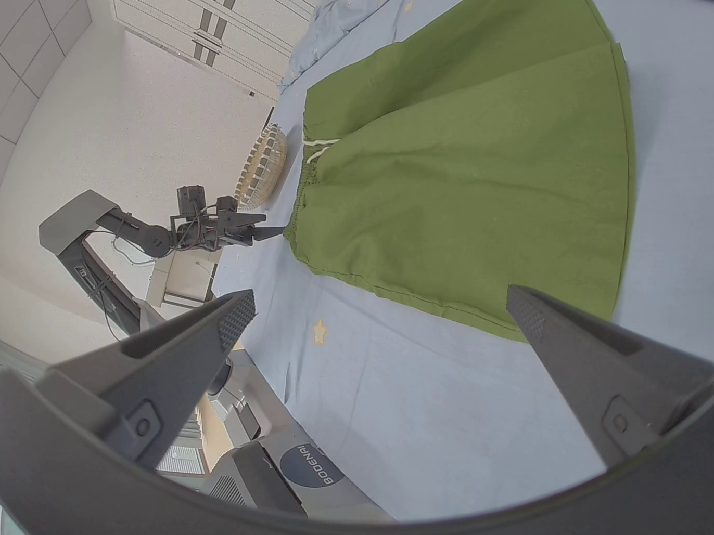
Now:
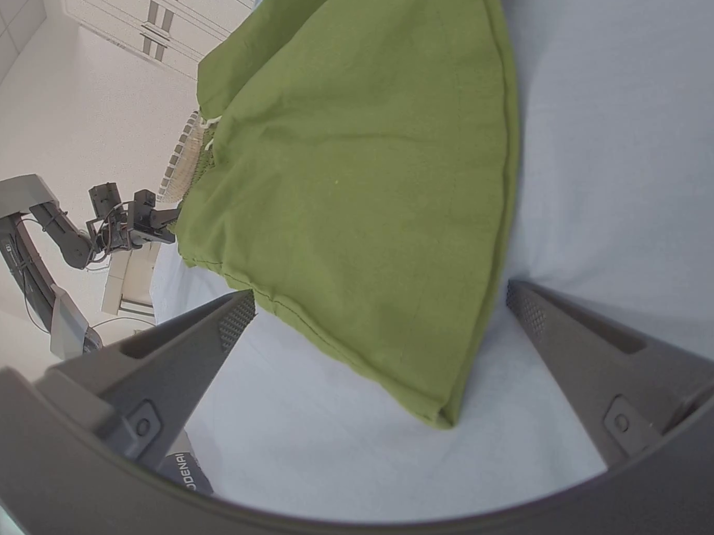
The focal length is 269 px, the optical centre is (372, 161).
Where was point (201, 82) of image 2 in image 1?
[310, 107]
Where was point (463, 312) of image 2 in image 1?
[605, 301]
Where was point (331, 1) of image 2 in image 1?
[500, 85]
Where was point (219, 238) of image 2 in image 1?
[353, 254]
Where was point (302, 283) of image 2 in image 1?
[475, 293]
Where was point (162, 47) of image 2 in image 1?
[213, 53]
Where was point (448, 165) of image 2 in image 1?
[591, 218]
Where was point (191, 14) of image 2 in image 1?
[245, 23]
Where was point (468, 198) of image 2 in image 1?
[605, 239]
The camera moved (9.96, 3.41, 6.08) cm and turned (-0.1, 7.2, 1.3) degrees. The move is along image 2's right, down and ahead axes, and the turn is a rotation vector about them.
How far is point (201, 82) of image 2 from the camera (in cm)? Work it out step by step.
Match in image 1: (310, 107)
Lens distortion: too large to triangulate
Depth by eye ≈ 35.6 cm
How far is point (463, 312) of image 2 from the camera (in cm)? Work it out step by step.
Match in image 1: (605, 301)
Lens distortion: too large to triangulate
Depth by eye ≈ 7.8 cm
